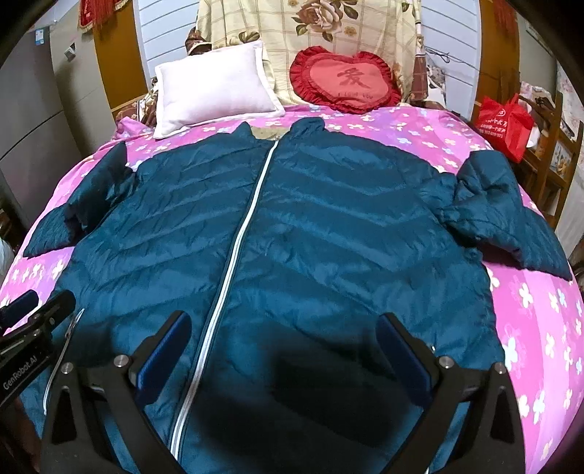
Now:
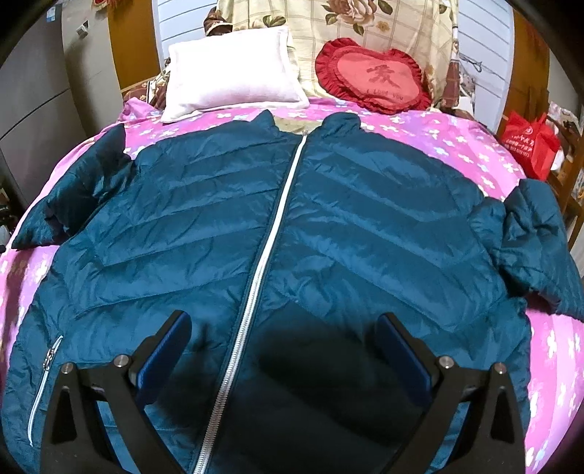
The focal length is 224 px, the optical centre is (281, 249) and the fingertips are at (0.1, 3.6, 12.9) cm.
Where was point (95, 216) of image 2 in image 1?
[109, 216]
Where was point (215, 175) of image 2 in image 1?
[205, 177]
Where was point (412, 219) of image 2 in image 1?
[361, 194]
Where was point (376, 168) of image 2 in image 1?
[333, 160]
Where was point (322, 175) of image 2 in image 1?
[288, 169]
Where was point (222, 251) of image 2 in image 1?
[212, 227]
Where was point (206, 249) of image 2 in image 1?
[201, 226]
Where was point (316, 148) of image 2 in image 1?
[284, 150]
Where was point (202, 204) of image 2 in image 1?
[196, 199]
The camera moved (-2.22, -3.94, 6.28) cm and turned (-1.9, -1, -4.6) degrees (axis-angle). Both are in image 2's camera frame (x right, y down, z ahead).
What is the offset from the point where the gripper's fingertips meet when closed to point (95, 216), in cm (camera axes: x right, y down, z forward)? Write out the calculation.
In image 1: (109, 216)
Lens distortion: too large to triangulate
Depth ≈ 20.7 cm
Right of the camera ≈ -23.5 cm
Down from the camera ≈ -4.2 cm
Offset = (right, down, depth) − fingertips = (-23.5, -4.2, 20.7) − (0.1, 3.6, 12.9) = (-23.6, -7.8, 7.8) cm
Would closing now pinch that exact spot? no
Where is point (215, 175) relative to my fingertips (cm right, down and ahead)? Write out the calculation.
In image 1: (205, 177)
Lens distortion: too large to triangulate
Depth ≈ 25.5 cm
Right of the camera ≈ -8.1 cm
Down from the camera ≈ -9.0 cm
Offset = (right, down, depth) − fingertips = (-8.1, -9.0, 25.5) − (0.1, 3.6, 12.9) = (-8.2, -12.6, 12.6) cm
Would closing now pinch that exact spot? no
